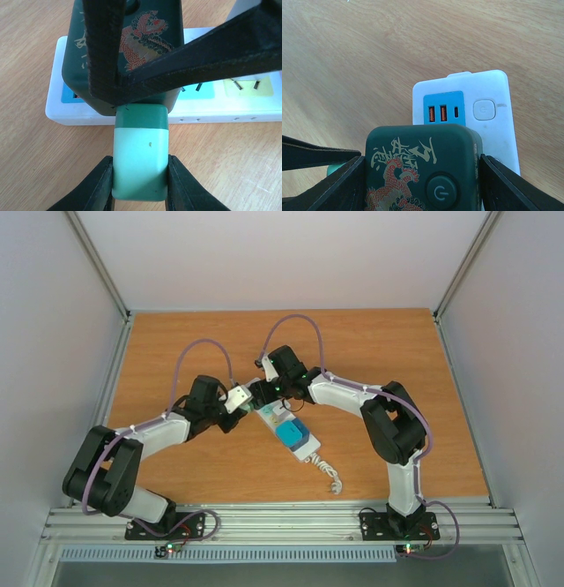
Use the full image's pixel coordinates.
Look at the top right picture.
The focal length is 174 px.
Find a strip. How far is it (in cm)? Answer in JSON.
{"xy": [489, 127], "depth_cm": 12.4}
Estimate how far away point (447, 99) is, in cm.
13.9
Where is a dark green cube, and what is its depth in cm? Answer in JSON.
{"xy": [413, 151], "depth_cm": 7.9}
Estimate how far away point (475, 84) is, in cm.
13.3
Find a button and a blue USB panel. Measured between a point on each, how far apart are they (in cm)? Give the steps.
Button: at (484, 110), depth ≈ 12.7 cm
Blue USB panel: at (444, 110), depth ≈ 14.0 cm
Gap in the image plane ≈ 2.8 cm
Depth gap = 14.0 - 12.7 = 1.3 cm
Straight-line distance = √(gap in the image plane² + depth gap²) = √(2.8² + 1.3²) = 3.1 cm
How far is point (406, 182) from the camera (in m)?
0.08
